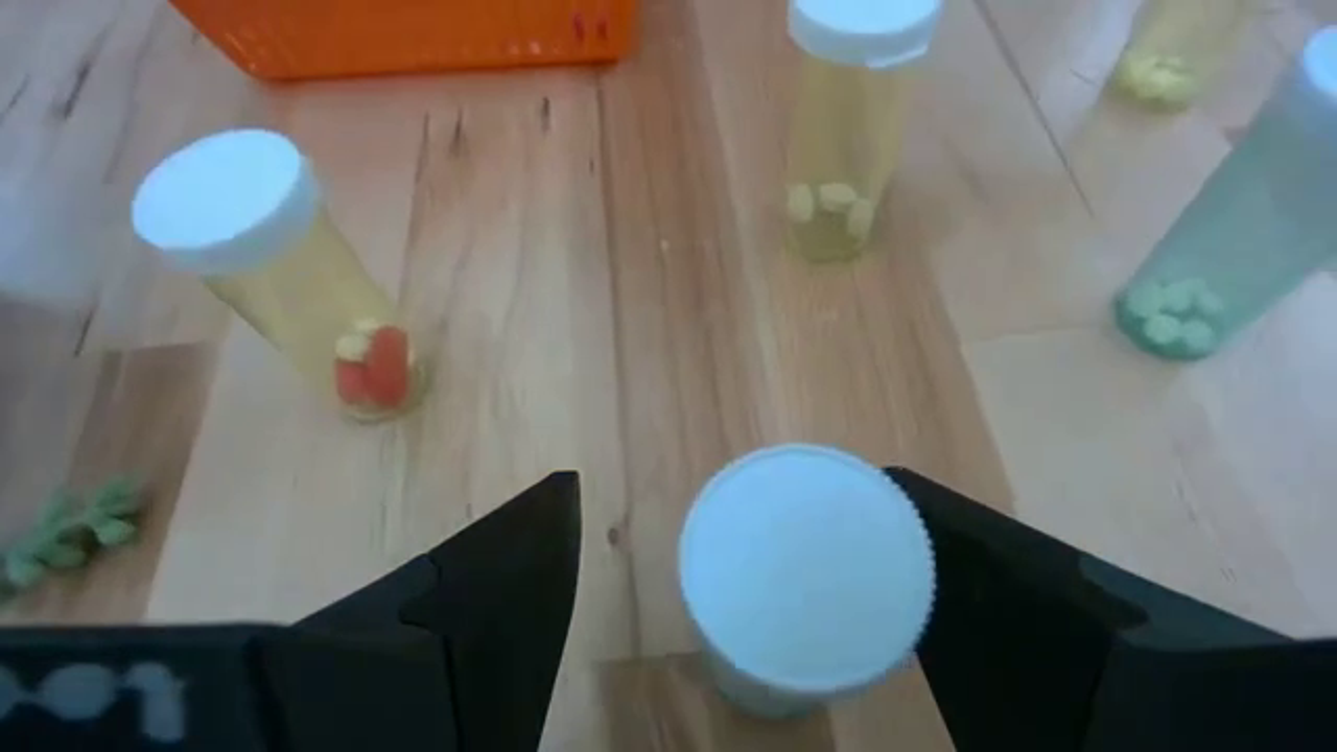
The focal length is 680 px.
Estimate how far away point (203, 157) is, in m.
0.108
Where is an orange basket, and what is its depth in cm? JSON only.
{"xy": [285, 38], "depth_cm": 20.0}
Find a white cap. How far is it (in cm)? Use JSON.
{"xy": [224, 207], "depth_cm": 10.3}
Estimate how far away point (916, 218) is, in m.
0.171
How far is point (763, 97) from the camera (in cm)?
19.8
